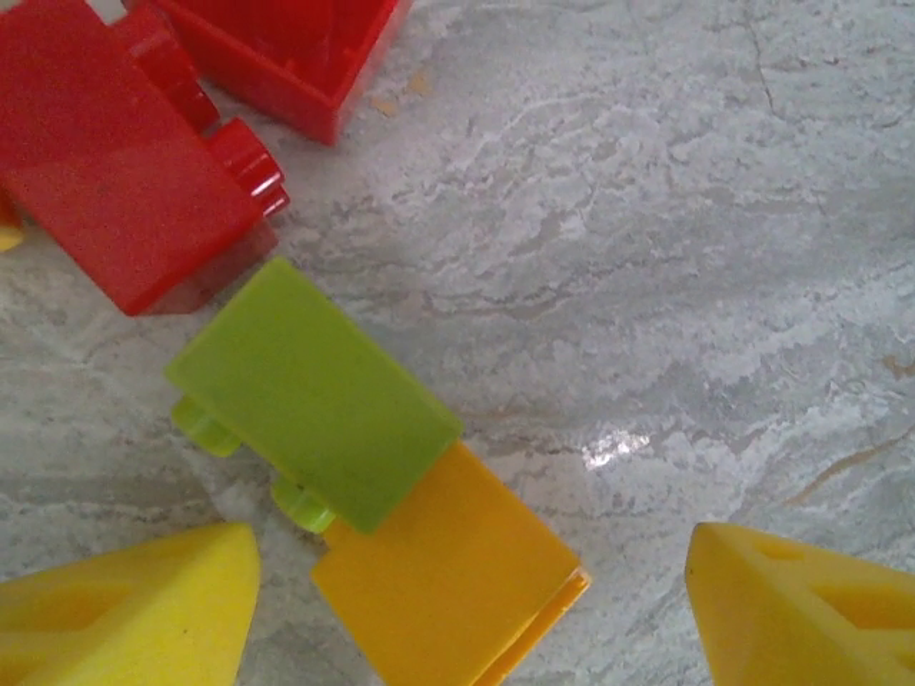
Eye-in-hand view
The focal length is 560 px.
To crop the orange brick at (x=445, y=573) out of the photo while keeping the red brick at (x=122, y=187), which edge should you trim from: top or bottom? Bottom
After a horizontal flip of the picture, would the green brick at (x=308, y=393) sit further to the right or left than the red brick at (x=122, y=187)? Left
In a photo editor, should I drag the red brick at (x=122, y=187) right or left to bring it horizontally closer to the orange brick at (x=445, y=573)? Right
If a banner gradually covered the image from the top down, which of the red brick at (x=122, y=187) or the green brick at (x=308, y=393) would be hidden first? The red brick
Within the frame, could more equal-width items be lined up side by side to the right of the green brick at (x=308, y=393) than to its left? Yes
